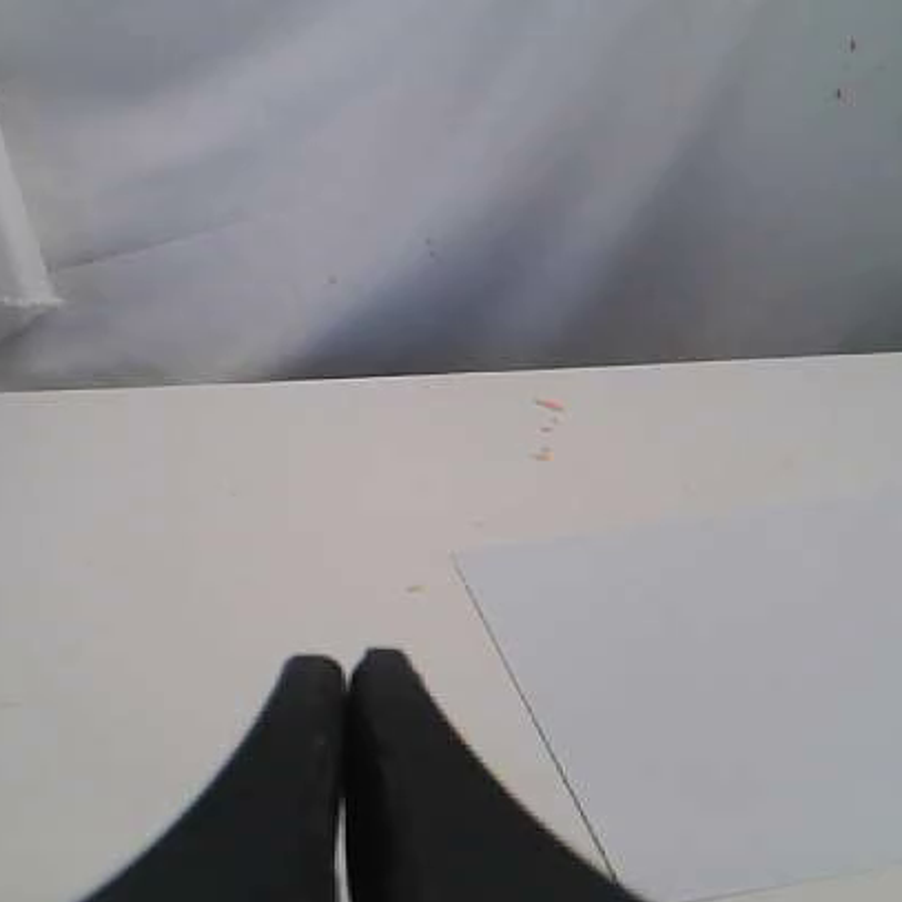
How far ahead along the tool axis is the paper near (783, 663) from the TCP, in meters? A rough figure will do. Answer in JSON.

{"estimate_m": 0.28}

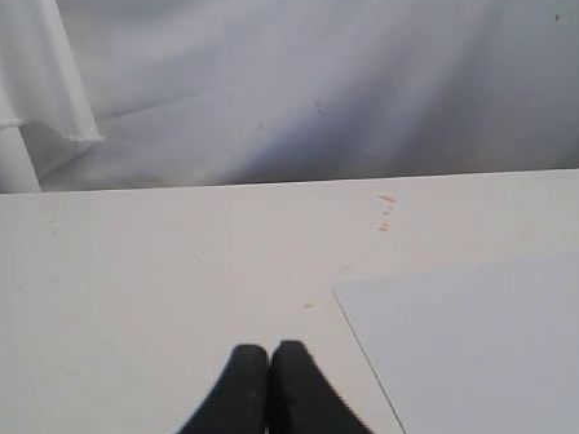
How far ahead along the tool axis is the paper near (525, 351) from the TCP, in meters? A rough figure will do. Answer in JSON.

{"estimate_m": 0.28}

